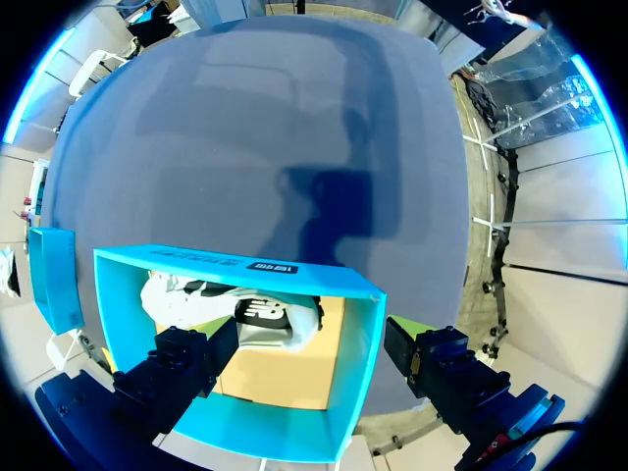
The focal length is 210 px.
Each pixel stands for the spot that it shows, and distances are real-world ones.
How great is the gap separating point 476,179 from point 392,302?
4.642 feet

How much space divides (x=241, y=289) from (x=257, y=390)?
0.790 feet

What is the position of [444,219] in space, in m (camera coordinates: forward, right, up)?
(0.316, 0.235, 0.037)

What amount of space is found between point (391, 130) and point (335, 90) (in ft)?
0.418

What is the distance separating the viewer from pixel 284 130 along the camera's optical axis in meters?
0.308

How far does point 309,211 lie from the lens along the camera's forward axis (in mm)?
310

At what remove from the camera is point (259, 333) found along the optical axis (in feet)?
0.795

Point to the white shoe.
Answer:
(236, 309)

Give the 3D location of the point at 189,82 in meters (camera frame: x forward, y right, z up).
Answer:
(0.300, -0.273, 0.351)

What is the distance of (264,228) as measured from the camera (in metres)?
0.309

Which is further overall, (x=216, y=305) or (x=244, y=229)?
(x=244, y=229)

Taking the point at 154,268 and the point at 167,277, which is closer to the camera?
the point at 154,268

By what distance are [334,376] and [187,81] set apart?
2.211 ft

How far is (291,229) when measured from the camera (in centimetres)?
31.0

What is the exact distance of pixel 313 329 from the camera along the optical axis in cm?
20.8

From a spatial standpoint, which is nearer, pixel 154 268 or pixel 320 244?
pixel 154 268

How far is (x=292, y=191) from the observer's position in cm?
30.9

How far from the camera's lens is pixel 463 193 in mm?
317
